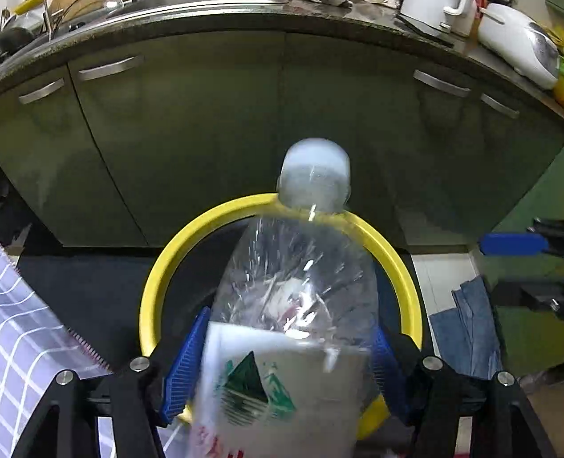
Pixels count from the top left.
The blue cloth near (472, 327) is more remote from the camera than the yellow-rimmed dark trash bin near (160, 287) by 671 mm.
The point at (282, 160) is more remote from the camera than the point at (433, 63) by 205 mm.
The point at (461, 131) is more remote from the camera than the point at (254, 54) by 133 mm.
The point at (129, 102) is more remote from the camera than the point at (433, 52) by 62 mm.
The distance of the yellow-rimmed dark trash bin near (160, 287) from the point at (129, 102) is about 409 mm.
